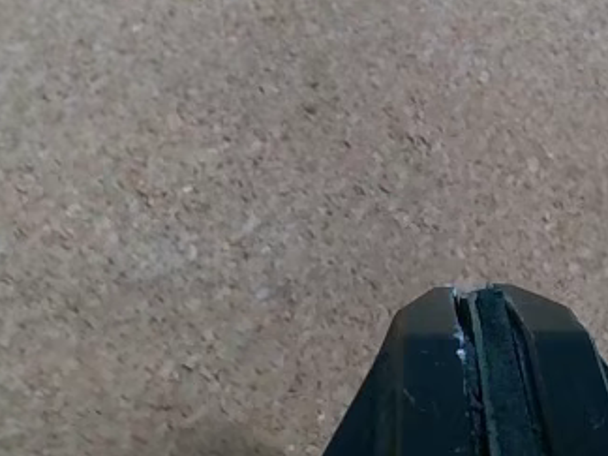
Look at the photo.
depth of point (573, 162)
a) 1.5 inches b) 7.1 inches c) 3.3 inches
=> b)
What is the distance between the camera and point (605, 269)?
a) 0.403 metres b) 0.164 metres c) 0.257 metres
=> b)
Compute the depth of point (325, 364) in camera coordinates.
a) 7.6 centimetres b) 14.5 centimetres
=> b)
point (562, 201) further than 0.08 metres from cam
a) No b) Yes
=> b)
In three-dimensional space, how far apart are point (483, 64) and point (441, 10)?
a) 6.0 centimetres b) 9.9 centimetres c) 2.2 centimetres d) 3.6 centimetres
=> c)
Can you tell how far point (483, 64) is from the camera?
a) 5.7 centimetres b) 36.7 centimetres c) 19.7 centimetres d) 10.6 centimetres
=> c)
